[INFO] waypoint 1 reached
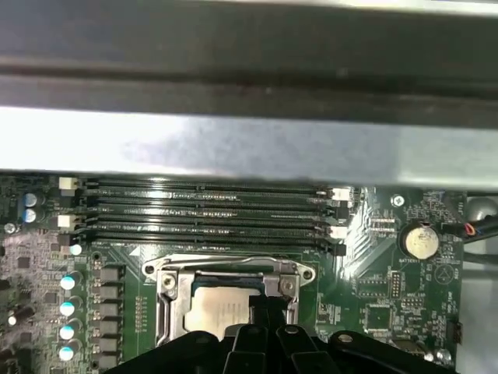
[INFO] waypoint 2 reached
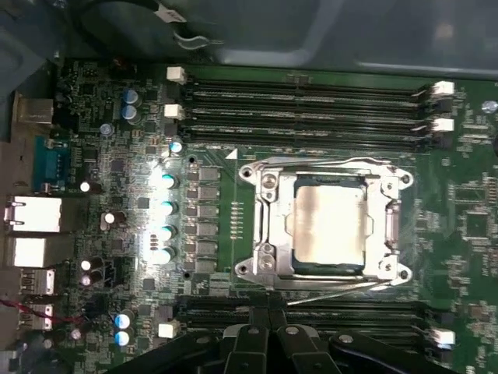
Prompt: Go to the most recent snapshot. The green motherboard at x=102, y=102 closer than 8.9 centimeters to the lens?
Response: nope

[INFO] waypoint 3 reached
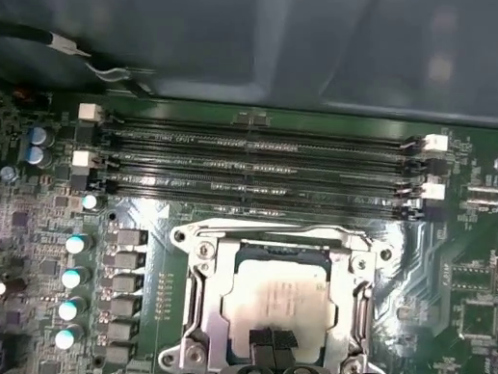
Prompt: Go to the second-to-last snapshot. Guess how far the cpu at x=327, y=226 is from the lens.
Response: 17.5 centimeters

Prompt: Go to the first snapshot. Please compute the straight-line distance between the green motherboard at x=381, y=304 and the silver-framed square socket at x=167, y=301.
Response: 13.1 centimeters

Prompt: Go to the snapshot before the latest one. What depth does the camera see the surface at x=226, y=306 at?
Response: 17.5 centimeters

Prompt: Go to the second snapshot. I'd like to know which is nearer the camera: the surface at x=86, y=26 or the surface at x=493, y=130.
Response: the surface at x=86, y=26

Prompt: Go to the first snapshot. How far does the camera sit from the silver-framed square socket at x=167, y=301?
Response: 18.2 centimeters

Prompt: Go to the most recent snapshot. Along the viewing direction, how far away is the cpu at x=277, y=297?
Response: 16.6 centimeters

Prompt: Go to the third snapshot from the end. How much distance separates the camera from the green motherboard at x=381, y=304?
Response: 19.0 centimeters

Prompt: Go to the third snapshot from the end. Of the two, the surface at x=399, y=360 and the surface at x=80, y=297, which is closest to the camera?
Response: the surface at x=399, y=360

